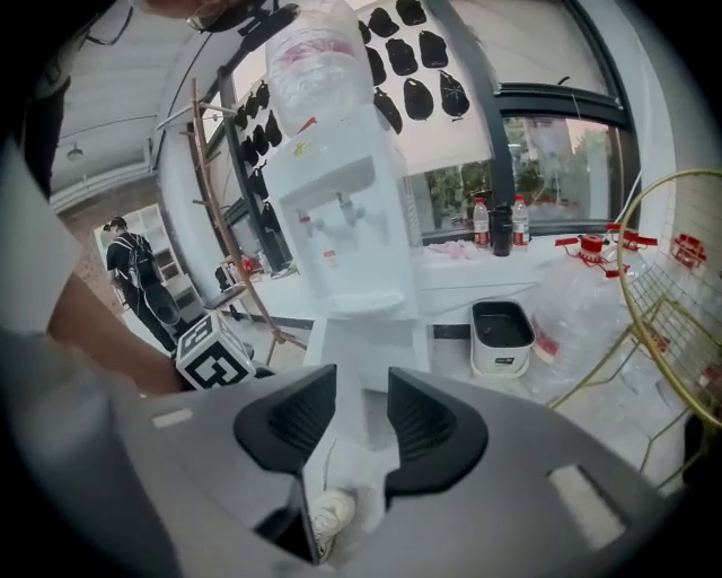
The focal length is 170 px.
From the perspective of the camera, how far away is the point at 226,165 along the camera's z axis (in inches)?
44.22

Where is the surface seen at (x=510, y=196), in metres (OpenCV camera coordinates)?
(0.639, -0.391, 0.565)

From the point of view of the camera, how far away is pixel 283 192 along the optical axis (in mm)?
341

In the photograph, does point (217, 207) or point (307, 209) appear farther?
point (217, 207)

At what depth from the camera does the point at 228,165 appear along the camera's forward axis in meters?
1.114

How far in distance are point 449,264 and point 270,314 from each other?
4.576 ft

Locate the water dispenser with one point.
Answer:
(344, 216)

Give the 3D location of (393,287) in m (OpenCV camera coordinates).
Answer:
(0.066, 0.004, 0.397)

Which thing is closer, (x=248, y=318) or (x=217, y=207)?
(x=217, y=207)

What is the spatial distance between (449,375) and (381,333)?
0.361 meters

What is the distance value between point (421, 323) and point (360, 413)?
0.445m

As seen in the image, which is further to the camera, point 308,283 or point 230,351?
point 308,283

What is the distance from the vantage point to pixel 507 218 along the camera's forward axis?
0.491m

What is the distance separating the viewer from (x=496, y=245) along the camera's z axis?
0.564 metres

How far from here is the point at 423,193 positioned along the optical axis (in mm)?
872

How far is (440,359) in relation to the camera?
68.0 cm

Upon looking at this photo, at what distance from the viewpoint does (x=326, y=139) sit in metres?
0.255

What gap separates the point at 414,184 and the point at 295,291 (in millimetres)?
975
